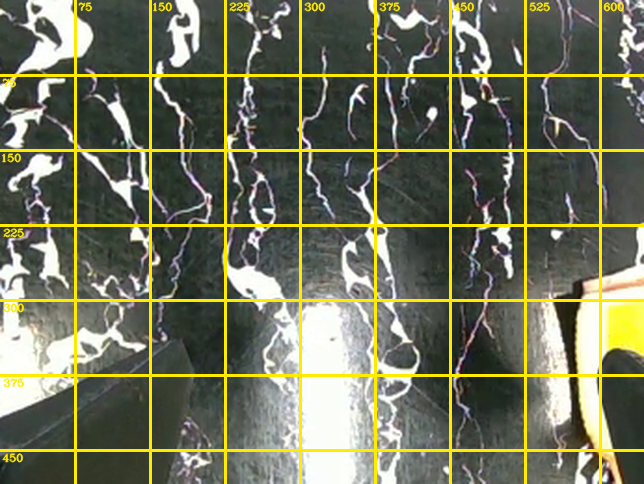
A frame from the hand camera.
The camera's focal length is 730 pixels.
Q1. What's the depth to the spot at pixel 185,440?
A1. Approx. 0.322m

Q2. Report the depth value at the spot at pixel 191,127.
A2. Approx. 0.335m

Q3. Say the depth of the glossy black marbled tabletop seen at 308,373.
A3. Approx. 0.336m

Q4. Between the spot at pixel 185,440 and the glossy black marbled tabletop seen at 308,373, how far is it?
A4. Approx. 0.061m

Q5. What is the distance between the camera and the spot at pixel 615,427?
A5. Approx. 0.136m

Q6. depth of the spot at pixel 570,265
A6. Approx. 0.370m

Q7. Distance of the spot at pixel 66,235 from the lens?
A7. Approx. 0.320m

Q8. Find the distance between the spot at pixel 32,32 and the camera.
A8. Approx. 0.324m

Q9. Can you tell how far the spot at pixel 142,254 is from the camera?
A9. Approx. 0.325m

